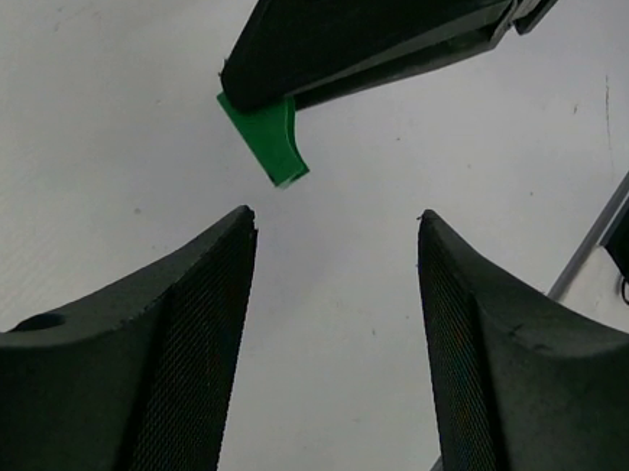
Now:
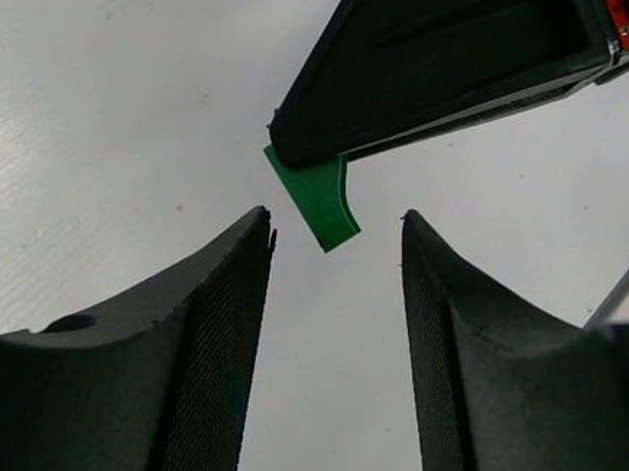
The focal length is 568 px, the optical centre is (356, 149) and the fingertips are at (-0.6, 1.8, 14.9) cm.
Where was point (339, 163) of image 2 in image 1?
[285, 104]
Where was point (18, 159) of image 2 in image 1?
out of view
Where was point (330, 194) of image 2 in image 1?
[279, 134]
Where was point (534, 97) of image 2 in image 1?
[457, 42]
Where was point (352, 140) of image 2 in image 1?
[296, 82]
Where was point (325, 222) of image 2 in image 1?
[275, 161]
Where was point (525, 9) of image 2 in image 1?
out of view
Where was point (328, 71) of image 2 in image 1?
[273, 21]
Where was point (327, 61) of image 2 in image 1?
[271, 12]
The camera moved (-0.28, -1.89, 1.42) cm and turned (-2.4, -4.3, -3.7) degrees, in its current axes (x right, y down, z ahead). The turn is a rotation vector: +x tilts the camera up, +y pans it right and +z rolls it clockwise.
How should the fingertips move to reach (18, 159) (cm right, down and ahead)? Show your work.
Match in image 1: out of view, so can't triangulate
Depth by eye ≈ 28.3 cm
Right of the camera ≈ -17.1 cm
Down from the camera ≈ 0.5 cm
From the fingertips = (right, down, depth) - fingertips = (-17.1, 0.5, 28.3) - (-0.6, 1.8, 14.9) = (-16.5, -1.3, 13.4) cm
Between the fingers? no
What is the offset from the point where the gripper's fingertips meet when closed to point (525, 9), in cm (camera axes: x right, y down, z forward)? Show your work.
Match in image 1: out of view, so can't triangulate
Depth by eye ≈ 13.0 cm
Right of the camera = (x - centre x) × depth / focal length = (525 - 356) × 13.0 / 568 = 3.9 cm
Down from the camera = (y - centre y) × depth / focal length = (9 - 149) × 13.0 / 568 = -3.2 cm
From the fingertips = (right, down, depth) - fingertips = (3.9, -3.2, 13.0) - (-0.6, 1.8, 14.9) = (4.5, -5.0, -1.9) cm
Between the fingers? no
